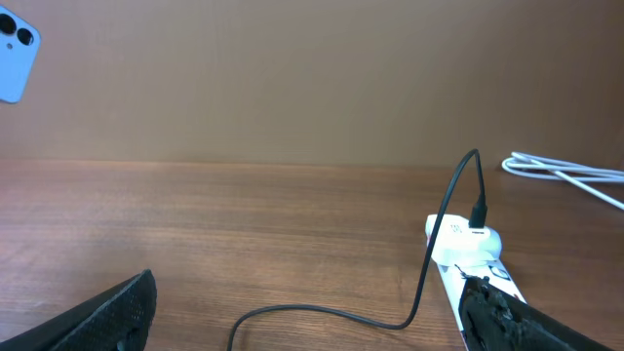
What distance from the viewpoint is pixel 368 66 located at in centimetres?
55.6

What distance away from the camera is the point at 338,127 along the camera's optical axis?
611mm

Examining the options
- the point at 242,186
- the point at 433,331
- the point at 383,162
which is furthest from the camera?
the point at 383,162

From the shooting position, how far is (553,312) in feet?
1.005

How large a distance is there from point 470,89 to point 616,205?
0.281 m

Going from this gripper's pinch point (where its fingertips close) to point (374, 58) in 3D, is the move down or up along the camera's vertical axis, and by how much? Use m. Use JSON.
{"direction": "up", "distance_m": 0.238}

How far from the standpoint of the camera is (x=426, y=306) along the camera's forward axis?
1.039ft

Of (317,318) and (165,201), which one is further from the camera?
(165,201)

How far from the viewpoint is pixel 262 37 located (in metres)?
0.549

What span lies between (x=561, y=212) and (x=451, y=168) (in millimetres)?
192

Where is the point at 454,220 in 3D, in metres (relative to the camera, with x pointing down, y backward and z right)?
(0.055, -0.372, 0.172)

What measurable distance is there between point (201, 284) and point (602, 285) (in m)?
0.437

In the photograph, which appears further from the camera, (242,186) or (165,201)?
(242,186)

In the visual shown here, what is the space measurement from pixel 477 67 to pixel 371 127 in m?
0.204

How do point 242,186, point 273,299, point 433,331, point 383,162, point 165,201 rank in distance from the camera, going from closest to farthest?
point 433,331, point 273,299, point 165,201, point 242,186, point 383,162

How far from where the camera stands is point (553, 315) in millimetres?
304

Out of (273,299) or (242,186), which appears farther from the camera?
(242,186)

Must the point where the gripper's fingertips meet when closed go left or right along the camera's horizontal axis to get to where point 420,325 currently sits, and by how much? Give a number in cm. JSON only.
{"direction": "right", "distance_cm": 10.6}

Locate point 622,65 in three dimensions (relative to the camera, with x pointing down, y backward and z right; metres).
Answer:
(-0.181, -0.522, 0.520)

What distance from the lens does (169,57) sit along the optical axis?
1.899 ft

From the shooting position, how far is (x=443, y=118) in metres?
0.587

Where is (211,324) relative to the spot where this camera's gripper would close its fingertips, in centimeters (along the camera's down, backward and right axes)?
(10.9, -20.7, -9.4)

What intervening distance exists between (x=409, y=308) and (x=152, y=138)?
1.923 feet

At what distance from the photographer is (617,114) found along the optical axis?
55.6 cm

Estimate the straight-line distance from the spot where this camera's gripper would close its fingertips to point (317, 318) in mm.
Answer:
237

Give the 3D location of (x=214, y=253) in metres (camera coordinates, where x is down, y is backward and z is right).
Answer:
(0.100, -0.396, -0.118)

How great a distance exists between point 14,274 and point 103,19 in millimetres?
439
